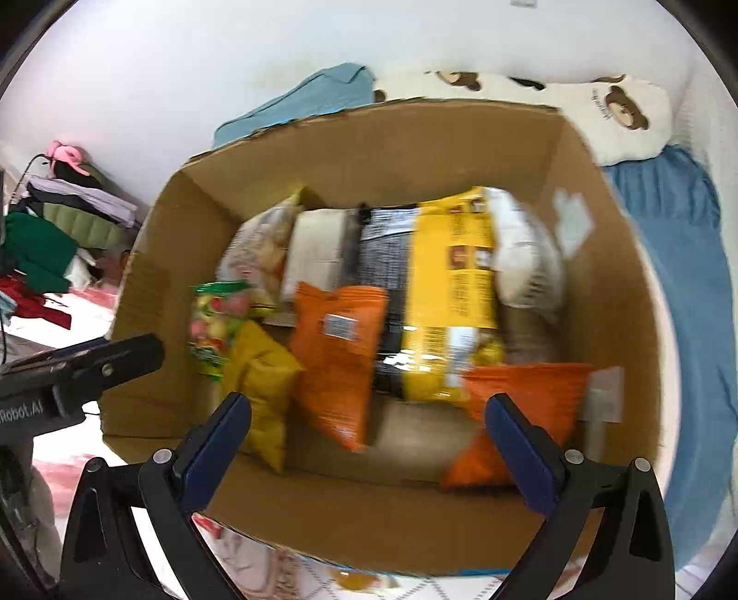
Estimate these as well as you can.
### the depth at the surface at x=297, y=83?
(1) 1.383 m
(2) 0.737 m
2

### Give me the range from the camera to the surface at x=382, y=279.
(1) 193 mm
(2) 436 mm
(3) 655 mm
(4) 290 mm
1

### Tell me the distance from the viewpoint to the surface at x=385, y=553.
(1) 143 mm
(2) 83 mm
2

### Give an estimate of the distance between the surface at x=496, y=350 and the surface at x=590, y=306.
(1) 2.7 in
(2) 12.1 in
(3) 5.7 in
1

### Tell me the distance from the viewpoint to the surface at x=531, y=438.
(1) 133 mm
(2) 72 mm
2

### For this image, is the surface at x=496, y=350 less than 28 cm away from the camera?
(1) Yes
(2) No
1

